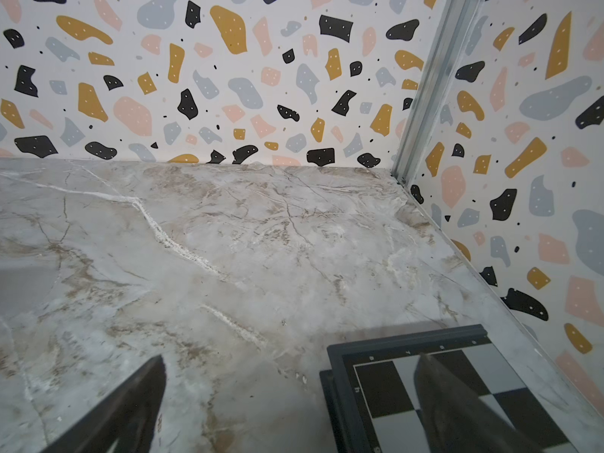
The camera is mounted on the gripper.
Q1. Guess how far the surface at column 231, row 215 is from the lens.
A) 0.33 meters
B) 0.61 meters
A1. A

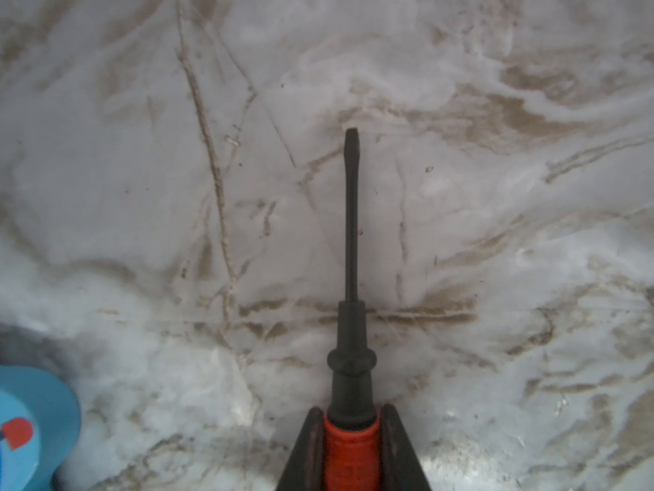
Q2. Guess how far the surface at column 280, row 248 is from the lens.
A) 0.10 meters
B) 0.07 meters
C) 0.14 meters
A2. A

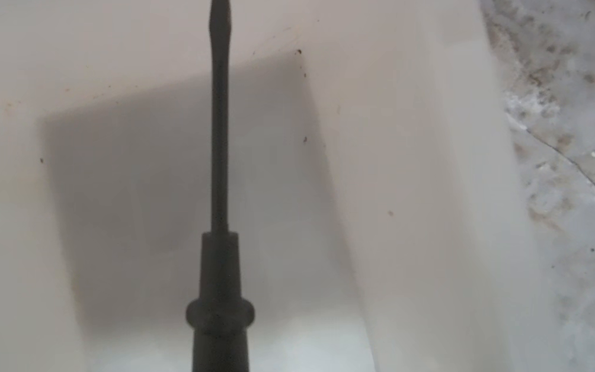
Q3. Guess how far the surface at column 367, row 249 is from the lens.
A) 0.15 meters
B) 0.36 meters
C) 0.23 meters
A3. A

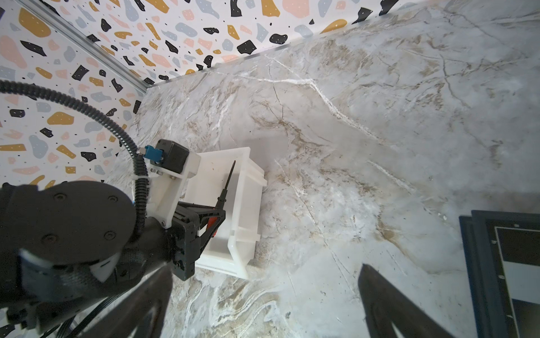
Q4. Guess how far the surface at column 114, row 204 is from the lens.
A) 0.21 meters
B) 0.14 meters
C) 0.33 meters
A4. B

